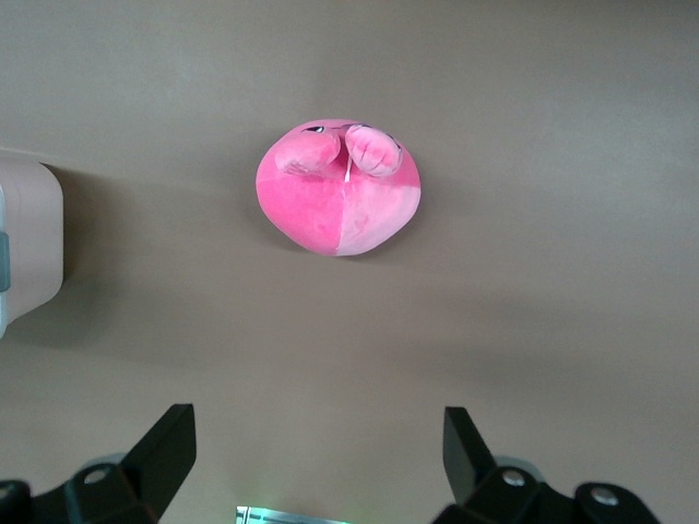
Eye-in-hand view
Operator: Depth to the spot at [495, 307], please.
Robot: roughly 59.4 cm
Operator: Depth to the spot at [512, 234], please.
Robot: roughly 57.1 cm
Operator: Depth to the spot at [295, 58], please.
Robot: roughly 52.8 cm
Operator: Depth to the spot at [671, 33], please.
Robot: roughly 51.6 cm
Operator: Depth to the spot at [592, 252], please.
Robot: roughly 57.5 cm
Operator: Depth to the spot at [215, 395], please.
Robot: roughly 62.8 cm
